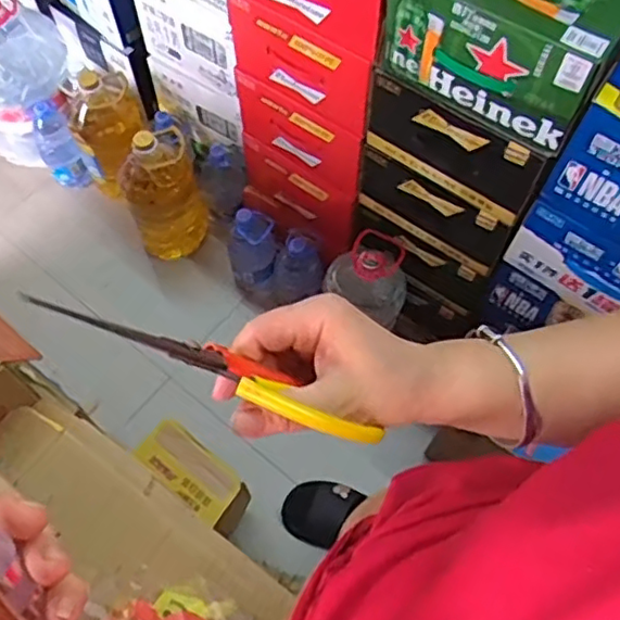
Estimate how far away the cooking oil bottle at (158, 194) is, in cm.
145.3
